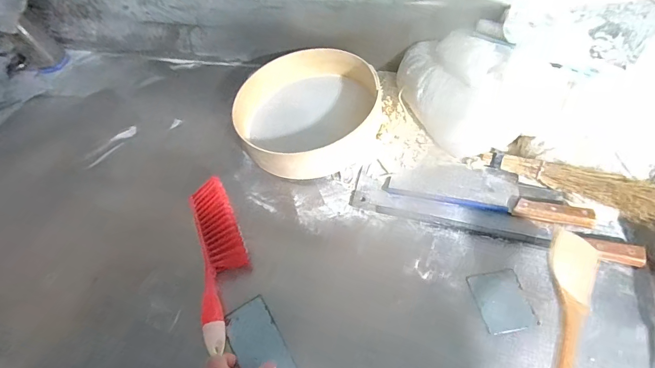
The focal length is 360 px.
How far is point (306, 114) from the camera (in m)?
0.727
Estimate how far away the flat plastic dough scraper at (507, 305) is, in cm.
54.1
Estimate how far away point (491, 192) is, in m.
0.622
